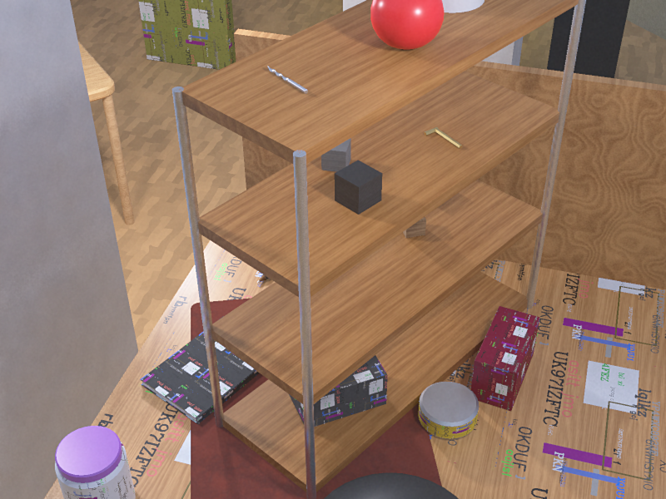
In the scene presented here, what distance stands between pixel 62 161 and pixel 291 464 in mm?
719

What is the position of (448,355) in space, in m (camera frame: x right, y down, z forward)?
(0.177, 0.163, 1.438)

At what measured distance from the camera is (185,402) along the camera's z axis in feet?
4.505

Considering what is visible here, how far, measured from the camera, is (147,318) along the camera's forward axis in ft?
8.044

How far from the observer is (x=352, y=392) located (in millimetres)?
1317

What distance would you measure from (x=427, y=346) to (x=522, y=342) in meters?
0.155

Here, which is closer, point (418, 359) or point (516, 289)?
point (418, 359)

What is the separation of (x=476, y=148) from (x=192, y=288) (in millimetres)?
587

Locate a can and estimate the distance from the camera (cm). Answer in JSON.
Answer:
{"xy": [448, 410], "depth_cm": 132.9}

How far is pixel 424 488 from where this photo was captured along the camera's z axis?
1.249 metres

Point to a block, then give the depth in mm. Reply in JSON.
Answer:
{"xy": [358, 186], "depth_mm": 1104}

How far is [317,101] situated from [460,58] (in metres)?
0.186

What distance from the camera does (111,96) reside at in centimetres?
249.9

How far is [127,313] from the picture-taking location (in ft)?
6.643

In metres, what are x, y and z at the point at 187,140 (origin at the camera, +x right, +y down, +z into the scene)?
(-0.162, -0.121, 1.047)

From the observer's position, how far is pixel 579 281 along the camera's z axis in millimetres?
1596

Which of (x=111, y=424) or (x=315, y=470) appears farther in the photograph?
(x=111, y=424)

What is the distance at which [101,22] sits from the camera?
3814mm

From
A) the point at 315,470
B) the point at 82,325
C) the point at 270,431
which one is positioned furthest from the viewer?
the point at 82,325
